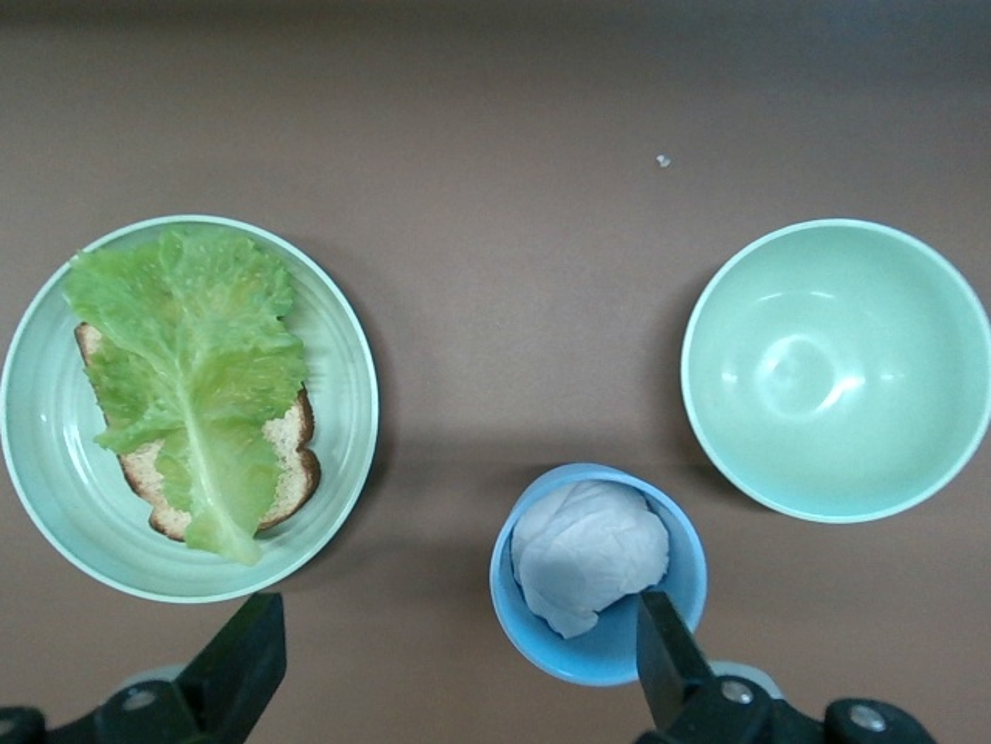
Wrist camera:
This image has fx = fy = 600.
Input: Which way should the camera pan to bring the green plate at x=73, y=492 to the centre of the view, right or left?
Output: Left
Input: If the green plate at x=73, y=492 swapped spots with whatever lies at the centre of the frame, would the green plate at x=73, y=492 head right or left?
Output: Right
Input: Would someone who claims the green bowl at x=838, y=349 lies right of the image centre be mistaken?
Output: No
